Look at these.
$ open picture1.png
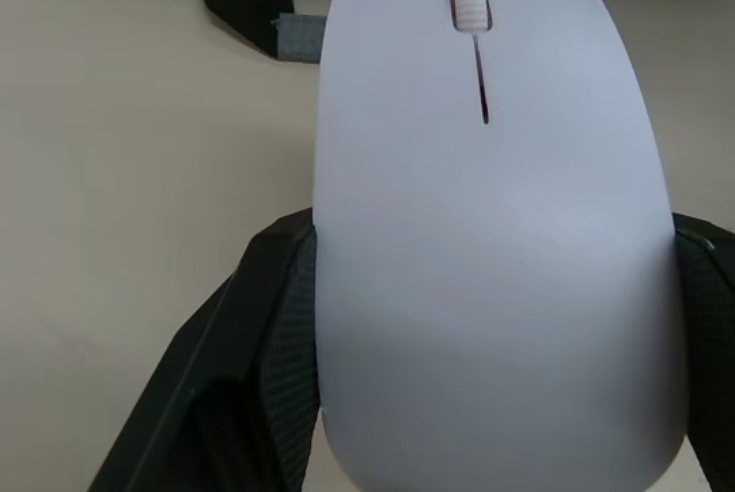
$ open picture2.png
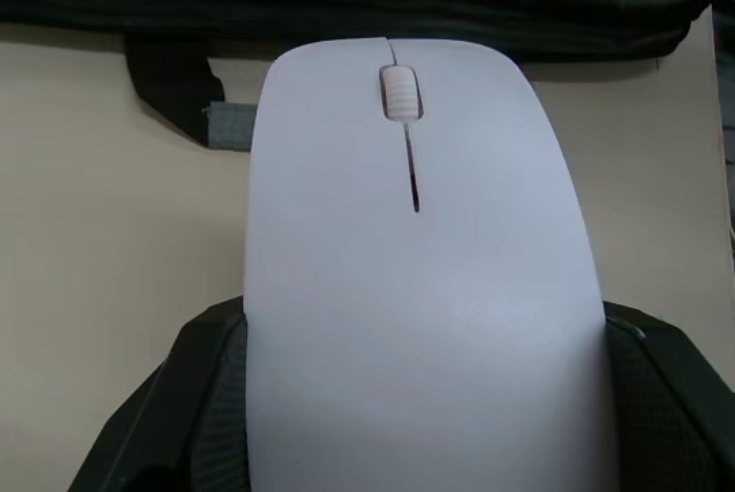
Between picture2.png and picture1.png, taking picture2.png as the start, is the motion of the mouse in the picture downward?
No.

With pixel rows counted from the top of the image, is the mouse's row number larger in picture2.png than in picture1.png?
Yes.

